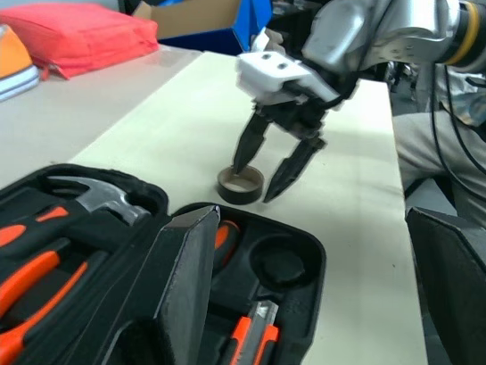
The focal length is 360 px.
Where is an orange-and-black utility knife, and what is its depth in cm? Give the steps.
Position in the image: (244, 361)
Edges: (229, 345), (267, 362)
Span in pixels = sqrt((267 - 229)**2 + (362 - 345)**2) = 42 px
Physical span ~ 2.7 cm
Depth = focal length * physical span / span in pixels = 360 * 2.7 / 42 = 23.1 cm
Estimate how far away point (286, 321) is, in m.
0.24
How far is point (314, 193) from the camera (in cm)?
39.9
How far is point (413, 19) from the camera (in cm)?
27.4
